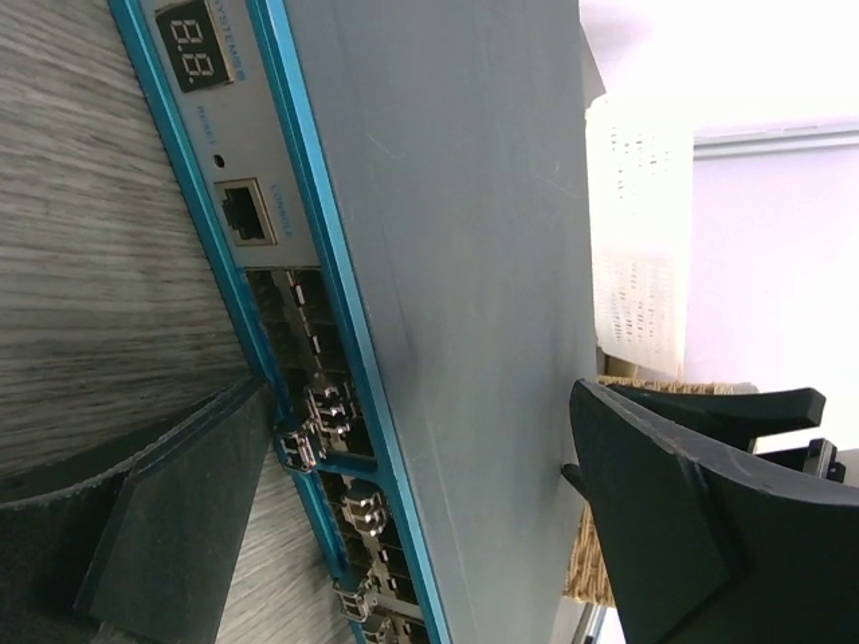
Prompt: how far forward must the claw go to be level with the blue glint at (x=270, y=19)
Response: 24 mm

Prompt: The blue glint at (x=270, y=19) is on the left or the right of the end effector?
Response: left

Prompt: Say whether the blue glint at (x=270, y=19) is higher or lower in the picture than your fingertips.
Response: higher

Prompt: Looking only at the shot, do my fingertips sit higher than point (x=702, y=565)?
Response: yes

